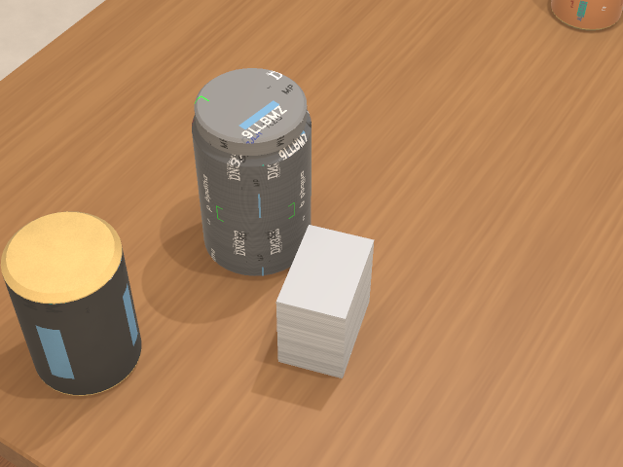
(1) Which is closest to the camera between the jar at <253, 169> and the point at <485, 204>?
Solution: jar at <253, 169>
(2) Which is closest to the camera between the point at <238, 89> and the point at <7, 121>?
Solution: point at <238, 89>
(3) Let me check the distance from the jar at <253, 169> to the can at <73, 302>. [m] Leave out the unit.
Solution: 0.145
